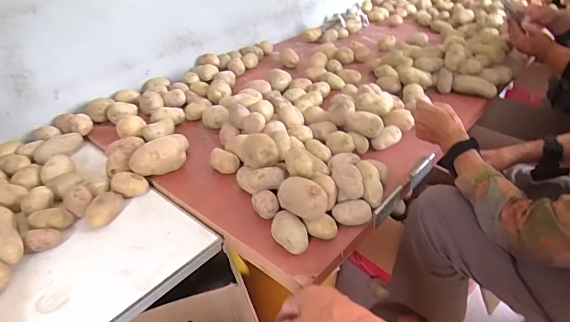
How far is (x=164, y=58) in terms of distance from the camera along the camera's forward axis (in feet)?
3.689

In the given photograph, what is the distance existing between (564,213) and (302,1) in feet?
3.916

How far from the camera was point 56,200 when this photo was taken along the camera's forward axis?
0.757 meters

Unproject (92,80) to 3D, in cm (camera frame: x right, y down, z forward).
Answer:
(-49.6, -20.8, 100.4)

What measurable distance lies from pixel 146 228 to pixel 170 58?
23.69 inches

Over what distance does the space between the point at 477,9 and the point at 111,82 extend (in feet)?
4.502

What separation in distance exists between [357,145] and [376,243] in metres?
0.277

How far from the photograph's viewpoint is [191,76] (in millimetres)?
1105

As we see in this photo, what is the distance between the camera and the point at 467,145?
2.275 feet

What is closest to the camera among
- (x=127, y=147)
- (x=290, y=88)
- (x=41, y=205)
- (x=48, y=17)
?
(x=41, y=205)

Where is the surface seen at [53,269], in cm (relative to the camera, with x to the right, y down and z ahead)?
(-38.4, 18.0, 64.4)

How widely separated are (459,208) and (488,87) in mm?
576

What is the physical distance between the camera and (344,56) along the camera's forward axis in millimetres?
1272

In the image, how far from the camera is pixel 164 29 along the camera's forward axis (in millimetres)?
1105

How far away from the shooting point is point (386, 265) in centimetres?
96.1

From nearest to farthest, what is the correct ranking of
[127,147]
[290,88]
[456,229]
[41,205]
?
[456,229], [41,205], [127,147], [290,88]

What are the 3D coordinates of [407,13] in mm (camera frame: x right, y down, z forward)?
(516, -623, 1644)

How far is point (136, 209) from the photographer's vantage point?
2.460 feet

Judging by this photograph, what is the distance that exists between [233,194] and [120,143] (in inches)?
10.94

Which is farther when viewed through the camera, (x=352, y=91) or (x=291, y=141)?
(x=352, y=91)

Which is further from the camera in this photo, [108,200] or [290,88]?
[290,88]

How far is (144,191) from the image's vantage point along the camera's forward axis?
77.4 cm
